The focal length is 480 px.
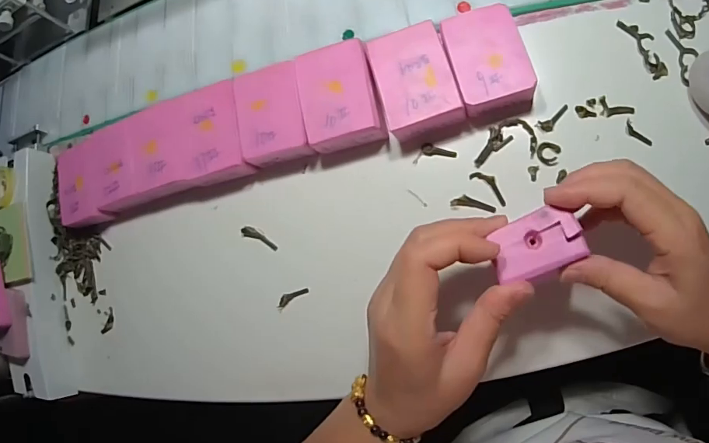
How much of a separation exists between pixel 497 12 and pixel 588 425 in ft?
1.03

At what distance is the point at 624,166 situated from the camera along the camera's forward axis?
9.10 inches

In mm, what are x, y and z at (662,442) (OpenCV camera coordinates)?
(190, 155, 238)

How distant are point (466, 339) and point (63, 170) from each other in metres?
0.39

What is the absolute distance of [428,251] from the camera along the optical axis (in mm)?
234

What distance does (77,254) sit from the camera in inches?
16.76

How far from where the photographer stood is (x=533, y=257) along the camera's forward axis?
0.814ft

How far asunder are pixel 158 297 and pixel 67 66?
0.28 m

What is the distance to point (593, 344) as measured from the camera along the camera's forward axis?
0.30 meters

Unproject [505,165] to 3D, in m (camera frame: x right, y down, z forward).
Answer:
(0.106, -0.038, 0.323)

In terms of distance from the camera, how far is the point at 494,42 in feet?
0.98

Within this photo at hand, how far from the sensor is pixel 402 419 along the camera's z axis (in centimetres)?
26.2

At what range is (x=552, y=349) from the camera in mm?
310

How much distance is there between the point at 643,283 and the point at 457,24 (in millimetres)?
212

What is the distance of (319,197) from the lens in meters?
0.36

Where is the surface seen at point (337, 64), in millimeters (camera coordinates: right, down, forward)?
(-14, -112, 330)

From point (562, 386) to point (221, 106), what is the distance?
0.38 metres

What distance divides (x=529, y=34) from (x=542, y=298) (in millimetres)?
198
